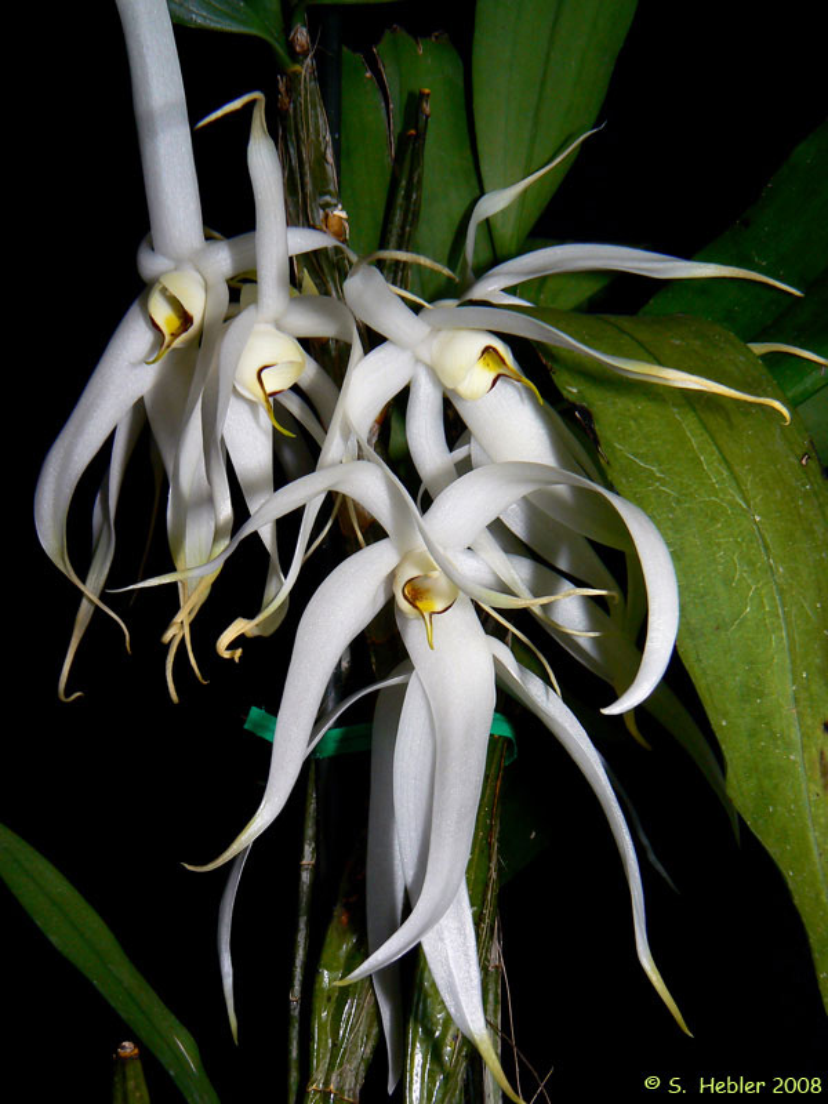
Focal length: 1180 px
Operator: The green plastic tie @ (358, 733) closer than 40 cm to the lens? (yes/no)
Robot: yes
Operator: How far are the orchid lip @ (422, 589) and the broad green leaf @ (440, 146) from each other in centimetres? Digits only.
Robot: 11.5
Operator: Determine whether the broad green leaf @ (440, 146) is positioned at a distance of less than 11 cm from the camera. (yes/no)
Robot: no
